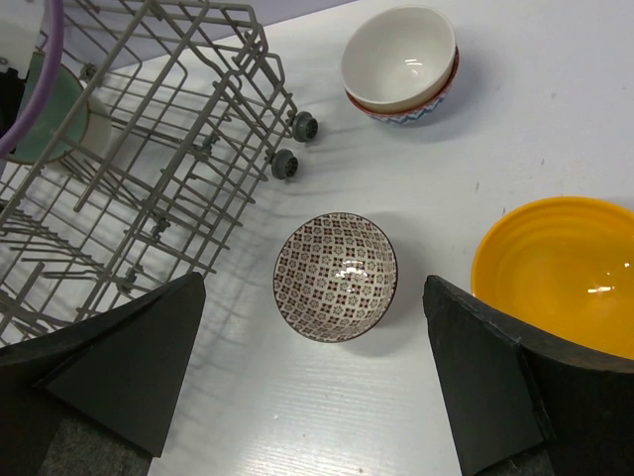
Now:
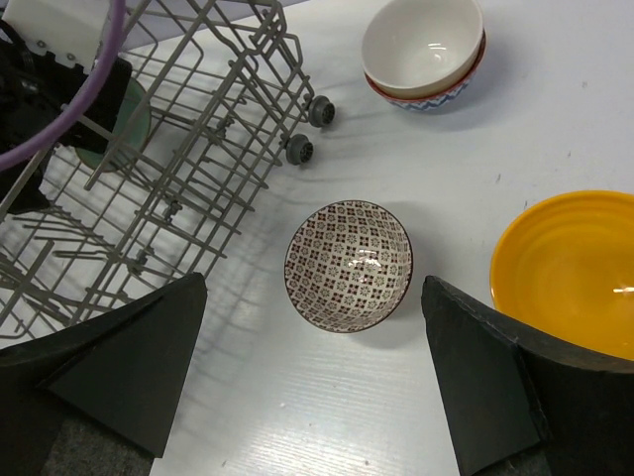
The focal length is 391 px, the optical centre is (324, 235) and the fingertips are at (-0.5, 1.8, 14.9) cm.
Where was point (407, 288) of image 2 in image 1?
[393, 296]
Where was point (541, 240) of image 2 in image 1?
[519, 245]
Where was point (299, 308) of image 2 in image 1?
[289, 320]
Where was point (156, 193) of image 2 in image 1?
[144, 212]
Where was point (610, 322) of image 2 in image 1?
[586, 321]
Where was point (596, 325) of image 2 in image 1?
[574, 324]
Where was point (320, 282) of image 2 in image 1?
[309, 293]
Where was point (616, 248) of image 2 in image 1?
[589, 250]
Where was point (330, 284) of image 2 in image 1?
[318, 295]
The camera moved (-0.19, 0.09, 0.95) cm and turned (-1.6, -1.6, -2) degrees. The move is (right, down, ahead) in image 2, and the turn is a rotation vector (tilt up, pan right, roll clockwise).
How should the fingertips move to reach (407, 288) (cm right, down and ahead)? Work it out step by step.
Match in image 1: (393, 296)
Lens distortion: small
Corrected for the turn = (393, 296) rotated by (1.6, 1.6, 2) degrees = (402, 288)
Shift in x = 402 − 407 = -5 px, too small to triangulate
Depth ≈ 30.5 cm
Right of the camera = (x − centre x) × depth / focal length = (407 − 324) × 30.5 / 391 = 6.5 cm
Down from the camera = (y − centre y) × depth / focal length = (288 − 235) × 30.5 / 391 = 4.1 cm
From the fingertips = (right, down, depth) − fingertips = (6.5, 4.1, 30.5) − (-0.5, 1.8, 14.9) = (7.0, 2.3, 15.6) cm
Would closing now pinch that exact spot? no
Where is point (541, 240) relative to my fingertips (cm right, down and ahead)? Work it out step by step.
Match in image 1: (519, 245)
Lens distortion: small
Corrected for the turn = (519, 245) rotated by (1.6, 1.6, 2) degrees = (532, 241)
Shift in x = 532 − 541 = -9 px, too small to triangulate
Depth ≈ 28.3 cm
Right of the camera ≈ 15.9 cm
Down from the camera ≈ 0.3 cm
From the fingertips = (right, down, depth) − fingertips = (15.9, 0.3, 28.3) − (-0.5, 1.8, 14.9) = (16.4, -1.5, 13.4) cm
Would closing now pinch that exact spot? no
